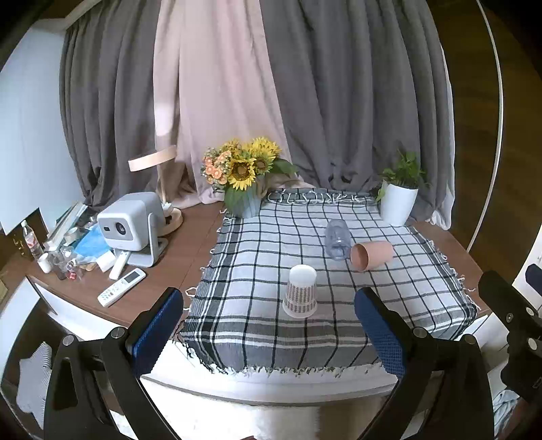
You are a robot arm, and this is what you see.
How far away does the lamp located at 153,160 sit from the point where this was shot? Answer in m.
Approximately 0.539m.
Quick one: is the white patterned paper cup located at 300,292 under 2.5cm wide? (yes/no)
No
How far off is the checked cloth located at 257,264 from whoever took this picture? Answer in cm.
53.2cm from the camera.
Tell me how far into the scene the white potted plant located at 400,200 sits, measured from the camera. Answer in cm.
Somewhere near 60.4cm.
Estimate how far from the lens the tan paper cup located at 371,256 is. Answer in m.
Looks like 0.450m.
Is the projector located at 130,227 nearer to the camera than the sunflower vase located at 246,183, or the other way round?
The projector, it seems.
